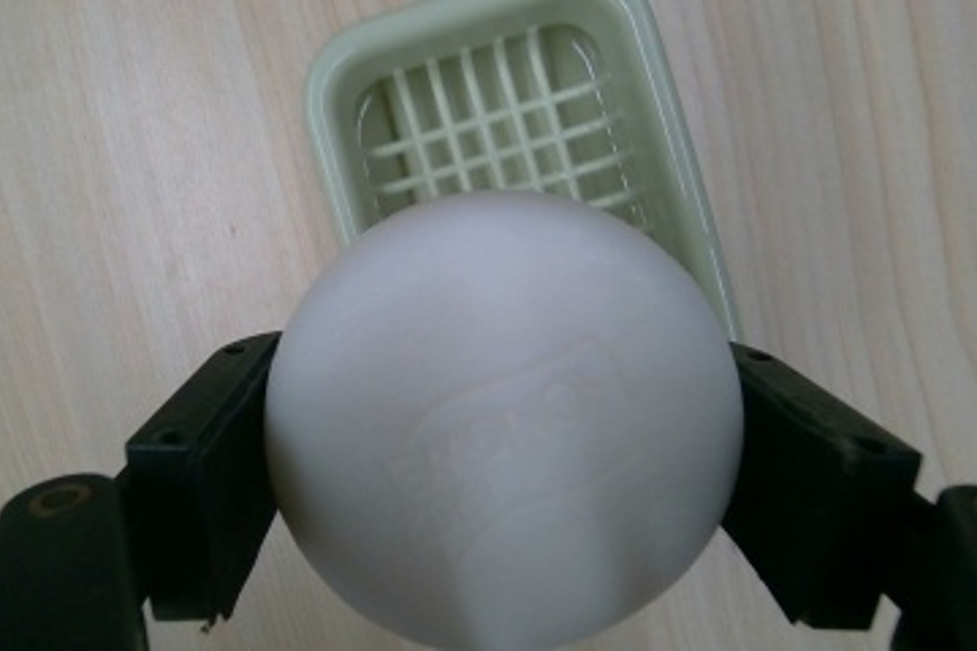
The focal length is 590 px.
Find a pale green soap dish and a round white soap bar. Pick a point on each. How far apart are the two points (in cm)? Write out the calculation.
Pale green soap dish: at (489, 93), depth ≈ 14.8 cm
Round white soap bar: at (503, 408), depth ≈ 6.6 cm
Offset across the image ≈ 6.8 cm
Depth offset = 14.8 − 6.6 = 8.2 cm
Total distance = √(offset across the image² + depth offset²) = √(6.8² + 8.2²) = 10.7 cm
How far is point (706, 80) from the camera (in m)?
0.167
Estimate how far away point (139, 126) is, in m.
0.173
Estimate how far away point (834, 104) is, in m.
0.166
